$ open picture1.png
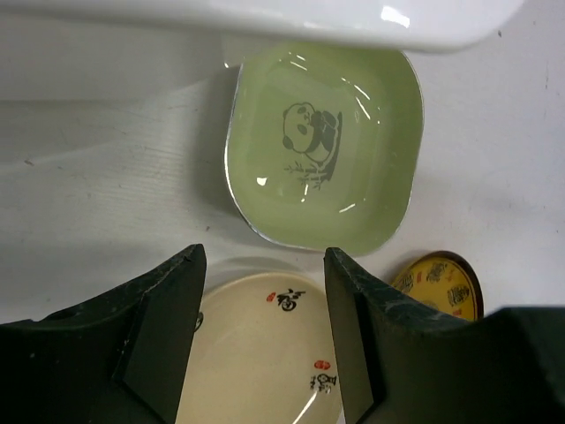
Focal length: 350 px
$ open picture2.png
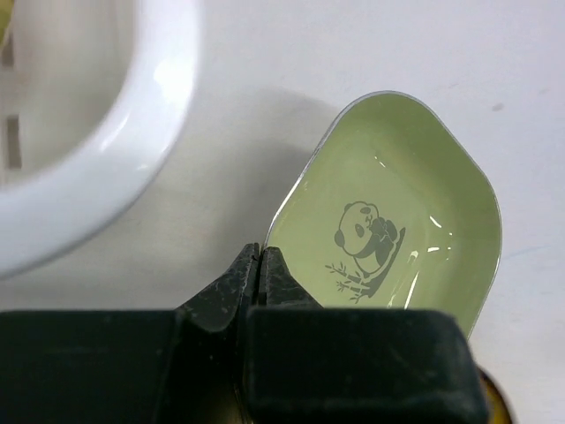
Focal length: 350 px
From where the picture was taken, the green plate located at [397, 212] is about 0.224 meters away.
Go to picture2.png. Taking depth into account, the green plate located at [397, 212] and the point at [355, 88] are 0.115 meters apart.
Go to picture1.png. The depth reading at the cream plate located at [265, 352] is 0.231 meters.
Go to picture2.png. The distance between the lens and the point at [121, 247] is 0.209 meters.
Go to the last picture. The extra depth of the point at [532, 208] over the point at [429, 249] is 0.098 meters.
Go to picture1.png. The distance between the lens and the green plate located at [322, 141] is 0.245 meters.
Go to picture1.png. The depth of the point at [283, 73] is 0.226 meters.
